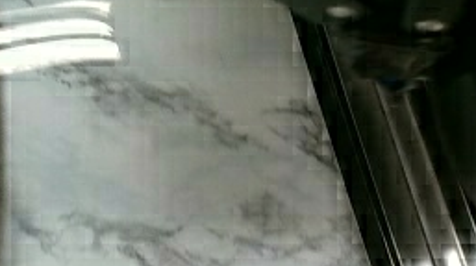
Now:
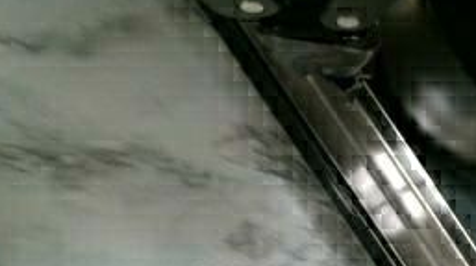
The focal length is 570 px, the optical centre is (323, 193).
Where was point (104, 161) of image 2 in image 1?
[146, 96]
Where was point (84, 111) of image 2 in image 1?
[143, 45]
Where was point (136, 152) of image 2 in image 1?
[179, 96]
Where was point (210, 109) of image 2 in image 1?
[267, 75]
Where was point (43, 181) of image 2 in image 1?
[83, 98]
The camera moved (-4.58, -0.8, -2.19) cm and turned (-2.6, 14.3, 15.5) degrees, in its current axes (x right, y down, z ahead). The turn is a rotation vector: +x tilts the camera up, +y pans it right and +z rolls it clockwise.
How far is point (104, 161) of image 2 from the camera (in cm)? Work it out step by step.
In image 1: (146, 96)
Lens distortion: small
Without the rotation = (146, 96) rotated by (2.6, -14.3, -15.5) degrees = (-55, 134)
Disparity in x = -55 - 104 = -159 px
Pixels from centre = -55 - 323 = -378 px
Depth = (focal length × move right - pixels from centre × move ahead) / disparity = (570 × (-4.58) - (-378) × (-2.19)) / (-159) = (-2610.6 - 827.82) / (-159) = -3438.42 / (-159) = 21.6 cm
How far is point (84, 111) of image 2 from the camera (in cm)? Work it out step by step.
In image 1: (143, 45)
Lens distortion: small
Without the rotation = (143, 45) rotated by (2.6, -14.3, -15.5) degrees = (-76, 78)
Disparity in x = -76 - 84 = -160 px
Pixels from centre = -76 - 323 = -399 px
Depth = (focal length × move right - pixels from centre × move ahead) / disparity = (570 × (-4.58) - (-399) × (-2.19)) / (-160) = (-2610.6 - 873.81) / (-160) = -3484.41 / (-160) = 21.8 cm
